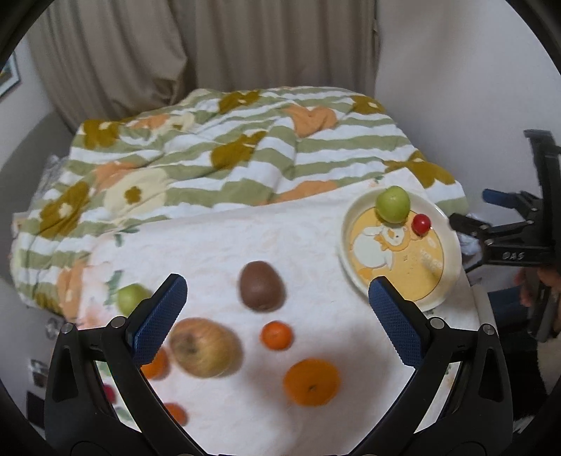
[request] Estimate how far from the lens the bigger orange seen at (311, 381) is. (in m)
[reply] 0.159 m
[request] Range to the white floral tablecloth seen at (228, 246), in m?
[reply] 0.308 m
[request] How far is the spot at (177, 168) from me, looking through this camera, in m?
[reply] 0.669 m
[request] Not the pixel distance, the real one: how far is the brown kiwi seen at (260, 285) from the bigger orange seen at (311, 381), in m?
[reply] 0.121 m
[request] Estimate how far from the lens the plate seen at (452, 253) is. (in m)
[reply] 0.246 m
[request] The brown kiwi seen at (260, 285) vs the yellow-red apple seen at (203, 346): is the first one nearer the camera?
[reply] no
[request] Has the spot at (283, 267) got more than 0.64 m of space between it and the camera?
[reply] no
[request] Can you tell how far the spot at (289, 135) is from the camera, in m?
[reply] 0.721 m
